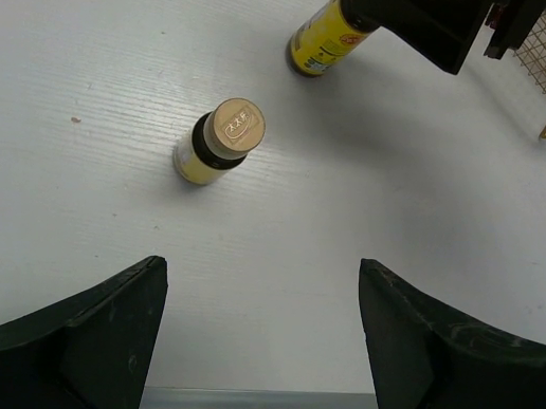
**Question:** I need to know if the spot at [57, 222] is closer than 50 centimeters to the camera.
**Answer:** Yes

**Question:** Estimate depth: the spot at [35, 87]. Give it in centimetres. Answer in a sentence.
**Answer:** It's about 32.1 centimeters away.

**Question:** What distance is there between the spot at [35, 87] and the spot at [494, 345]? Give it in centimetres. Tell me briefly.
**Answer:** About 35.3 centimeters apart.

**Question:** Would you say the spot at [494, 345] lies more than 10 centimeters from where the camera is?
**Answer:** No

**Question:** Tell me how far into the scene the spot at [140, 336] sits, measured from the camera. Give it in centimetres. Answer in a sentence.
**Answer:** The depth is 12.0 centimeters.

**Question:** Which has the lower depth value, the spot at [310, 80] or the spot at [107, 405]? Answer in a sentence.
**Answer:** I'd say the spot at [107, 405].

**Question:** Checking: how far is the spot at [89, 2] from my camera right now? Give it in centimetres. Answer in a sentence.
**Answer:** Its depth is about 33.3 centimeters.

